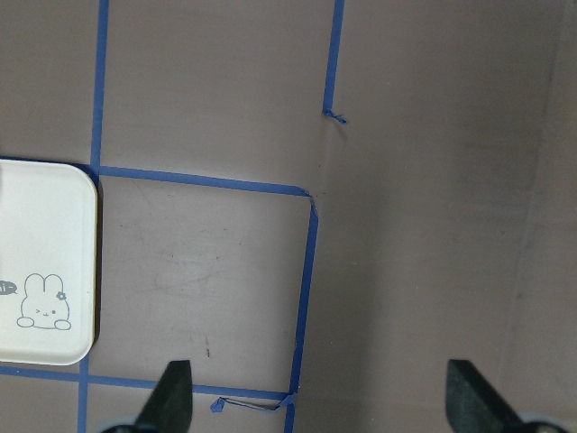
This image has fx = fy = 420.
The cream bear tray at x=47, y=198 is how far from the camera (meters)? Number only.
0.448
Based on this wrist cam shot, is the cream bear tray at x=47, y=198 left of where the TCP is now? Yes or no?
yes
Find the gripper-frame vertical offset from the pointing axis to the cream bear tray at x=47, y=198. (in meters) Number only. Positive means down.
-0.047
